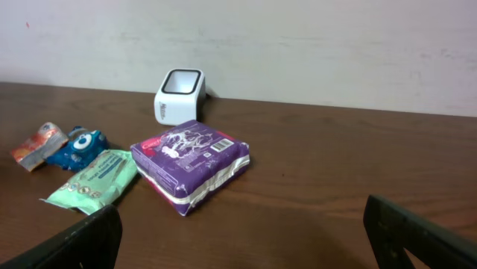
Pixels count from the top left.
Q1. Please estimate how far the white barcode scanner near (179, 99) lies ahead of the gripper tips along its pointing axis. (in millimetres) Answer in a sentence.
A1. Measured along the approach axis, the fingertips are short of the white barcode scanner near (179, 99) by 381 mm.

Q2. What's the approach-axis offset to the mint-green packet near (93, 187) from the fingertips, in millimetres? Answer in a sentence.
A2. The fingertips would draw even with the mint-green packet near (93, 187) after a forward move of 177 mm.

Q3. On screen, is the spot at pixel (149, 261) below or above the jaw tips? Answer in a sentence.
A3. In the photo, the spot at pixel (149, 261) is below the jaw tips.

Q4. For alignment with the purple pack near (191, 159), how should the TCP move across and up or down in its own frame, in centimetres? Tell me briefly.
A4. You'd move 6 cm left and 9 cm down.

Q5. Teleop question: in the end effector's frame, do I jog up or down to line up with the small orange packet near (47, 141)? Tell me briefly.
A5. Shift down.

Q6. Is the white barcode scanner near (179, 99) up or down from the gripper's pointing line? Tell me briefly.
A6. It's down.

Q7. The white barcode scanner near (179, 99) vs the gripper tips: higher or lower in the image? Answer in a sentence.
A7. In the image, the white barcode scanner near (179, 99) appears higher than the gripper tips.

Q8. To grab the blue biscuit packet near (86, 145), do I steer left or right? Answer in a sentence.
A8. The blue biscuit packet near (86, 145) lies to the gripper's left.

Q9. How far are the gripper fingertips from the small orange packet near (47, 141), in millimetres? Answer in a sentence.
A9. The straight-line distance between the gripper tips and the small orange packet near (47, 141) is 409 mm.

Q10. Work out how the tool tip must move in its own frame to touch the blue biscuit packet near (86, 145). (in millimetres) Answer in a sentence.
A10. It's 220 mm left, 90 mm down and 239 mm forward in the gripper's frame.

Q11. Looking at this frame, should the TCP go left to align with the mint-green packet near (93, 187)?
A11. yes

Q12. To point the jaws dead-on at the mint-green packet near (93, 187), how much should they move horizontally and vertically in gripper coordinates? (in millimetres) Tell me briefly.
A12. Go 184 mm left and 119 mm down.

